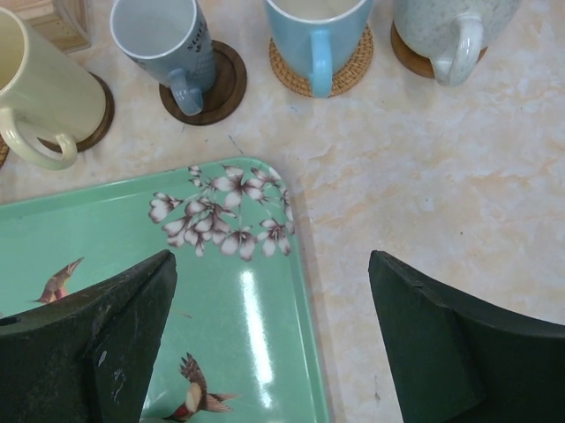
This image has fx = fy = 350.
- camera depth of pixel <199, 91>: 29.8 centimeters.
- pixel <320, 325> observed depth: 30.5 centimeters.
- measured depth of pixel <387, 400>: 29.1 centimeters.
- dist pixel <327, 384> to pixel <352, 37>: 28.2 centimeters.
- pixel <388, 389> → pixel <48, 57> length: 39.1 centimeters.
- nearest pick (pixel <327, 384>, pixel <352, 37>): Pixel <352, 37>.
- camera-to-pixel <388, 389> distance: 29.2 centimeters.
- estimated depth of pixel <48, 57>: 27.2 centimeters.
